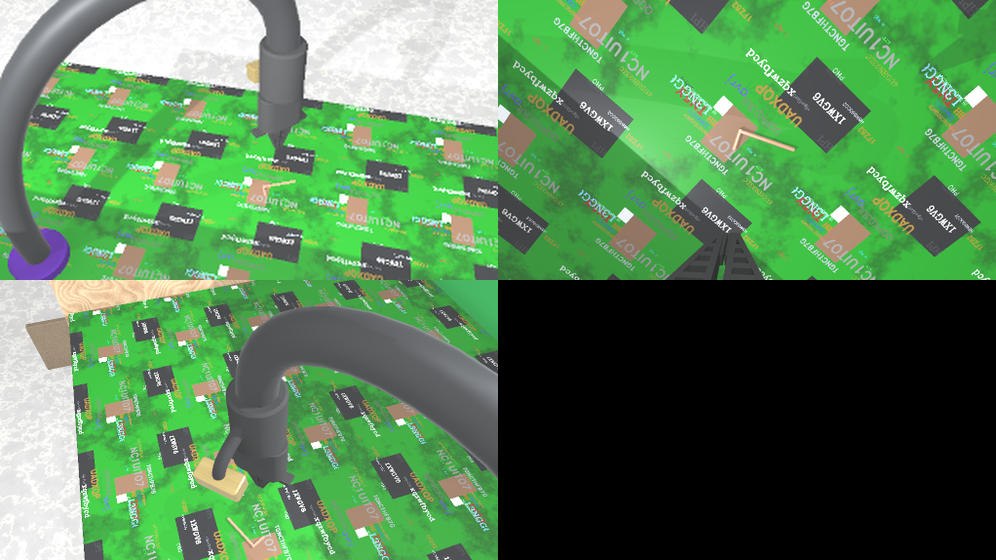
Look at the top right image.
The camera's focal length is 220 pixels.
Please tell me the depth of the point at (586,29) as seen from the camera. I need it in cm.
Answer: 22.0
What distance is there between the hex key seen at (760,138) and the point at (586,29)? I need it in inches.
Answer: 8.2
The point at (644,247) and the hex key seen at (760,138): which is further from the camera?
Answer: point at (644,247)
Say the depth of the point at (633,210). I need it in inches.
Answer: 10.1
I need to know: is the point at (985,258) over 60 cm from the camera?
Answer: no
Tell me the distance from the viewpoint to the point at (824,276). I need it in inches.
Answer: 10.2
